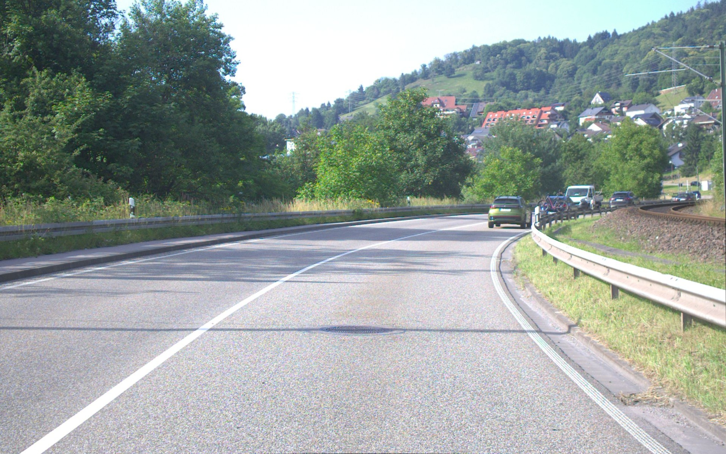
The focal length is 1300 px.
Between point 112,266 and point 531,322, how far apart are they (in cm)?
1125

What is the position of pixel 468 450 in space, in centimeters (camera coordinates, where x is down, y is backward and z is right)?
(141, -807, 67)

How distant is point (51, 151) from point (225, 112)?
1324 centimetres

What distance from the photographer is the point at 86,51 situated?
44788 mm

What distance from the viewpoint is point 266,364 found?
11.9m

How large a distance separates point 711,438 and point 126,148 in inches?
1386

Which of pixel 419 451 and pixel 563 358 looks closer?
pixel 419 451

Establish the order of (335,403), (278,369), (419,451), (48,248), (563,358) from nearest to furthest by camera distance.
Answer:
(419,451) → (335,403) → (278,369) → (563,358) → (48,248)

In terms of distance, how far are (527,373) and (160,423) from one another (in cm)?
412

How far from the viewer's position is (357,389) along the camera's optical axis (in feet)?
34.2

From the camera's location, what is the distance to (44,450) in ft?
25.6

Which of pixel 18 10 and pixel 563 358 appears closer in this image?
pixel 563 358

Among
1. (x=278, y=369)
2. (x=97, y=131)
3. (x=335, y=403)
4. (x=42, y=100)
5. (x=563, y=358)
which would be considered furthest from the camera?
(x=97, y=131)

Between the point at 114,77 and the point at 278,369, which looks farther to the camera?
the point at 114,77

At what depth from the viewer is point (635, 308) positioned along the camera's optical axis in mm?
15139

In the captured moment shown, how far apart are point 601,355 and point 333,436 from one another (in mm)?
5575

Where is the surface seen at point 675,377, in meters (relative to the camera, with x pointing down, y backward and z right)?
(1.23, -10.32, 2.51)

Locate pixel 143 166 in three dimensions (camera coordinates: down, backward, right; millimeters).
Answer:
(-1851, -42901, -7191)

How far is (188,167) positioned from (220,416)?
40672 millimetres

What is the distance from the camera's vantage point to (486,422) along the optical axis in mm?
9103

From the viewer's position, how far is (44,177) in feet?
123

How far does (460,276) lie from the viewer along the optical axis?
25239 millimetres

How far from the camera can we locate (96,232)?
3156 cm
